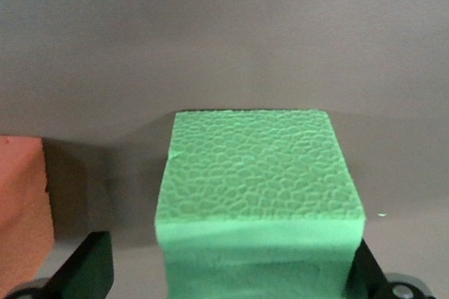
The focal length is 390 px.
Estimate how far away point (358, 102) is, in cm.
15.7
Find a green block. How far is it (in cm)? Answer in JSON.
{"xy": [259, 223], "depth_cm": 11.0}
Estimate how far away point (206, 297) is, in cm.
12.4
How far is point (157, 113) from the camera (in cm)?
15.7
